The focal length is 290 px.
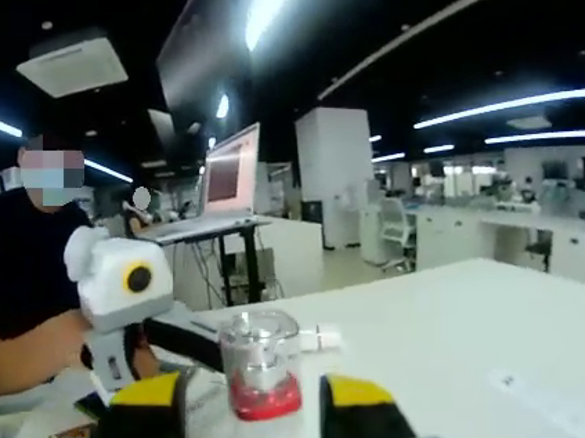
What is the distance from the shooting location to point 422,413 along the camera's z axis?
240mm

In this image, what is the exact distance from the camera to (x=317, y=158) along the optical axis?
4911mm

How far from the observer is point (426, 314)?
49.8cm

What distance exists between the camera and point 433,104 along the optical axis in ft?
14.469

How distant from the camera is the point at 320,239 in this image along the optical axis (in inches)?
88.04

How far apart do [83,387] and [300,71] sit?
4.167 meters

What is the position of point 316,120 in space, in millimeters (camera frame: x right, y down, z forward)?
(436, -1700, 4827)

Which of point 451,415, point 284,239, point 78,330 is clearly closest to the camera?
point 78,330

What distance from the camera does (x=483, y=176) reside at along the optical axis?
425.3cm

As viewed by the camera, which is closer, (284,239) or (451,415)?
(451,415)

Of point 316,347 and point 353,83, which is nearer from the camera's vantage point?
point 316,347

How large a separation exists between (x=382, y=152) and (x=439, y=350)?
5568mm

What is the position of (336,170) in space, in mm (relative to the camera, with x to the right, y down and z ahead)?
(757, -826, 4858)

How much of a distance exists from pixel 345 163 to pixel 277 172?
1.322m

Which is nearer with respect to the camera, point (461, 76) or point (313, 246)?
point (313, 246)

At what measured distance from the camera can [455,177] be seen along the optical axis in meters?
4.518

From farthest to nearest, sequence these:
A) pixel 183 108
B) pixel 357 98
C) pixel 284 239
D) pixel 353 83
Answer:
1. pixel 357 98
2. pixel 353 83
3. pixel 284 239
4. pixel 183 108

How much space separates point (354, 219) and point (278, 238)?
293.3 cm

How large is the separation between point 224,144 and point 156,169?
172.02 inches

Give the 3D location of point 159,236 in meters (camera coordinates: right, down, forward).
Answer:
(-0.296, 0.036, 0.603)

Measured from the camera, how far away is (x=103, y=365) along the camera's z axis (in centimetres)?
14.5

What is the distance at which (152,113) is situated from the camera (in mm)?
1398

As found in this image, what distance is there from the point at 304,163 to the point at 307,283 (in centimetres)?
344.6
